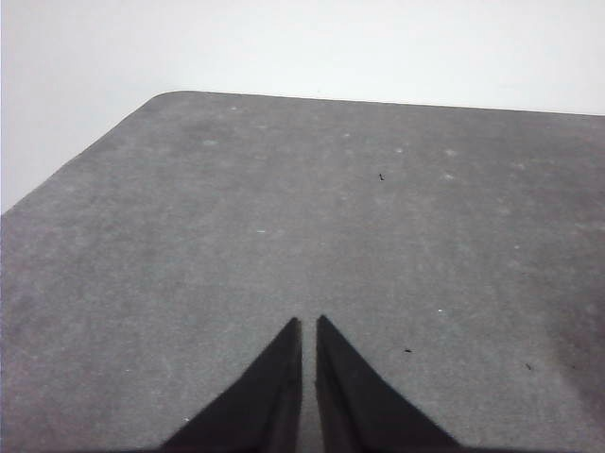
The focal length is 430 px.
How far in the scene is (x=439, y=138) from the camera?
0.577 m

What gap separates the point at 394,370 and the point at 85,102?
0.691 meters

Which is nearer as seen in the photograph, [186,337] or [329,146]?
[186,337]

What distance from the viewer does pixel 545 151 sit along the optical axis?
0.552 meters

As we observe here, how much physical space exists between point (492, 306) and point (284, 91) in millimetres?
512

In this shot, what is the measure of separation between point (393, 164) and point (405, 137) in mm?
94

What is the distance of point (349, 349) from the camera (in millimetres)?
101

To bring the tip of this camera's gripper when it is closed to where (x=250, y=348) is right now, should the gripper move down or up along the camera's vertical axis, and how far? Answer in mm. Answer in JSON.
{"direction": "down", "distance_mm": 45}

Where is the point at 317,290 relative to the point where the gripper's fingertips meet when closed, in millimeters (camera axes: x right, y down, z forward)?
(4, 17, 188)

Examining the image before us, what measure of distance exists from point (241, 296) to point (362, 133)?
352 millimetres

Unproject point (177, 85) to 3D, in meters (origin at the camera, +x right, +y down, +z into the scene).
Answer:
(-0.215, -0.230, 0.699)

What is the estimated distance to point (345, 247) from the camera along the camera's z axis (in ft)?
1.175

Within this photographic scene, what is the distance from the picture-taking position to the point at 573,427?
227 millimetres

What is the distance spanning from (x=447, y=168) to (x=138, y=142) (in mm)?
372

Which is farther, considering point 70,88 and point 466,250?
point 70,88

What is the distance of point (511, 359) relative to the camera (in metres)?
0.266

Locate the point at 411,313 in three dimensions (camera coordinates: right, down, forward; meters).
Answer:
(0.070, 0.060, 0.295)

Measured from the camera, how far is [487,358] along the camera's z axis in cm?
26.5

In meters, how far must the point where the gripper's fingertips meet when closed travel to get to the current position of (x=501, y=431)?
0.161

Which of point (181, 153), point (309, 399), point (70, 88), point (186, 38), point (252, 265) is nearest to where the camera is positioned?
point (309, 399)

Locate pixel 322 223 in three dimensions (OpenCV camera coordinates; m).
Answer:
(0.012, -0.003, 0.388)

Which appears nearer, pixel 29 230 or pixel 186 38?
pixel 29 230

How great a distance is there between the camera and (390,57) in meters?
0.665

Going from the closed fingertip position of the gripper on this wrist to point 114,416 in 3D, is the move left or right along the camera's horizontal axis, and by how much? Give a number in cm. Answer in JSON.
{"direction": "left", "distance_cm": 10.2}

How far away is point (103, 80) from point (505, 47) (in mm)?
631

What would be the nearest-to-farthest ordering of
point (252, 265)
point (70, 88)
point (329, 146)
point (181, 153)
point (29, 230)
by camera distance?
point (252, 265) < point (29, 230) < point (181, 153) < point (329, 146) < point (70, 88)

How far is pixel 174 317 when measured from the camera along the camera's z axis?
0.283m
